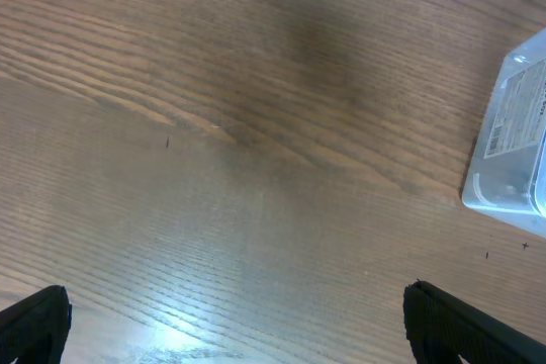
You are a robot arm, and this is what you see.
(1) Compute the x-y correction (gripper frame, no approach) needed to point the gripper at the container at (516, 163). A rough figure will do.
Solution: Right: 20 cm, down: 2 cm.
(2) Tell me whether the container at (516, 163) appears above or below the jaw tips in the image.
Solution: Above.
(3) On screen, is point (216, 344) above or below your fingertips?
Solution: Below.
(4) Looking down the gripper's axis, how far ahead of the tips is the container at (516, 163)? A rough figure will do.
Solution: 15 cm.
